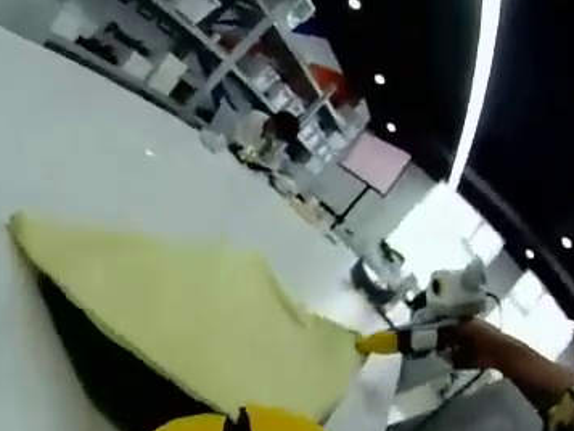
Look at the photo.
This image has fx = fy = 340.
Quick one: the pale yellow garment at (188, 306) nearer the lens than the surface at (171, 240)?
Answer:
Yep
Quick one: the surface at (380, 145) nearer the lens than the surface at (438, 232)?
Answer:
Yep
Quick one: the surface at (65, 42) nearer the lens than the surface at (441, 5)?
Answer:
Yep
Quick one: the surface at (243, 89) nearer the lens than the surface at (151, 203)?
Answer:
Nope
